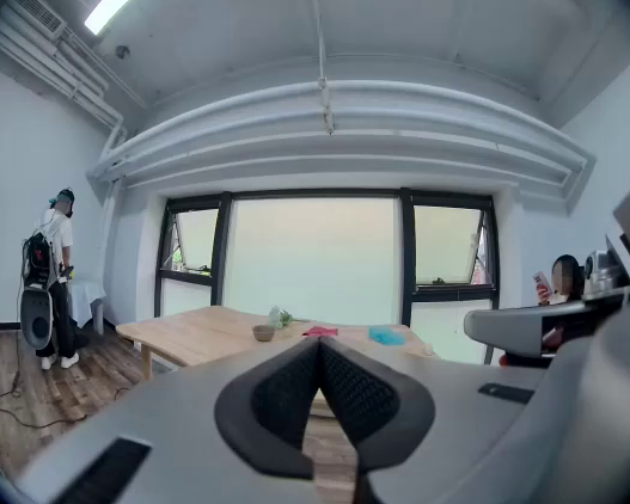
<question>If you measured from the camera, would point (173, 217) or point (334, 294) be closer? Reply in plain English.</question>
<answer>Point (173, 217) and point (334, 294) differ in depth, and the closer of them is point (334, 294).</answer>
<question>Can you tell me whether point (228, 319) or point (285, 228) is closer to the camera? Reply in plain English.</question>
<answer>In the depth comparison of point (228, 319) and point (285, 228), the closer one is point (228, 319).</answer>
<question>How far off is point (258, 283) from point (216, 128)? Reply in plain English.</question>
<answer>Point (216, 128) and point (258, 283) are 1.28 m apart.</answer>
